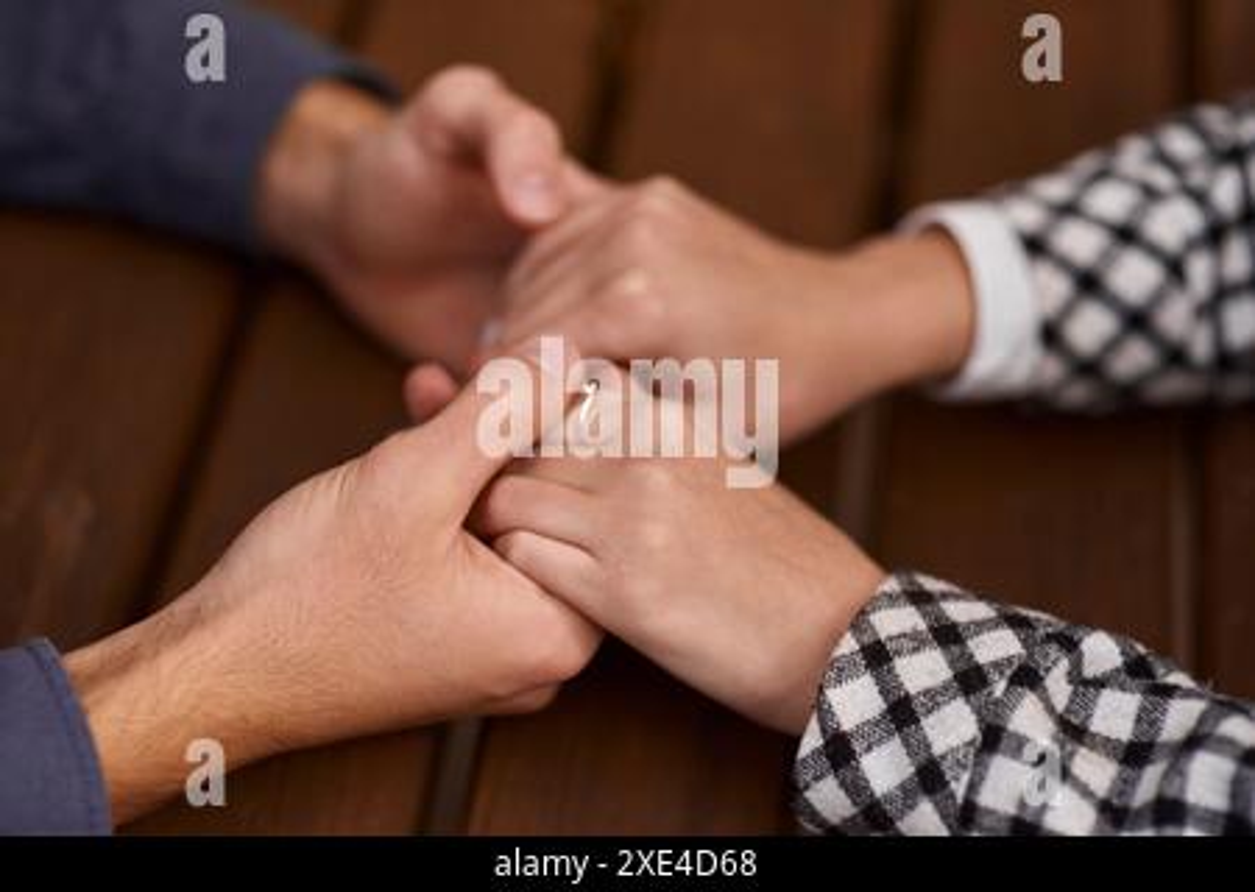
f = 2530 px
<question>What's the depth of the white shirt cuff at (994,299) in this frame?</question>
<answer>approx. 951 millimeters</answer>
